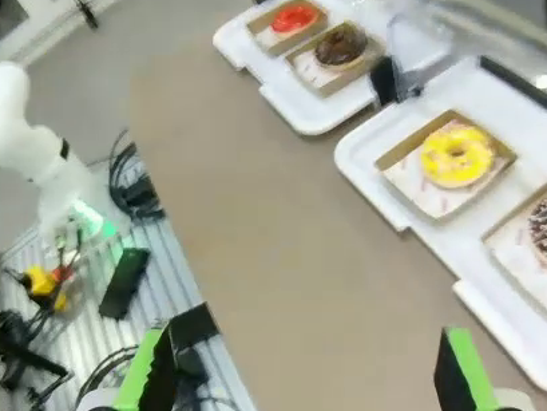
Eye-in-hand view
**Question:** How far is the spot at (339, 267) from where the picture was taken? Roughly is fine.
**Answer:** 60 centimeters

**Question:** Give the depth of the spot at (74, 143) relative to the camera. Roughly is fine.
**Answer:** 276 centimeters

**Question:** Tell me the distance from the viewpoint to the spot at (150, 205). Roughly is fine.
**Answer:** 102 centimeters

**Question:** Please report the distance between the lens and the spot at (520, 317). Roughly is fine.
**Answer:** 46 centimeters

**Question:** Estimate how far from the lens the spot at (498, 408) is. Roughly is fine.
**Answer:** 9 centimeters

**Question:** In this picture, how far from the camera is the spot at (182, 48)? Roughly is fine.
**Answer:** 108 centimeters

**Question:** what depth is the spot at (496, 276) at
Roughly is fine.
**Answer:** 50 centimeters

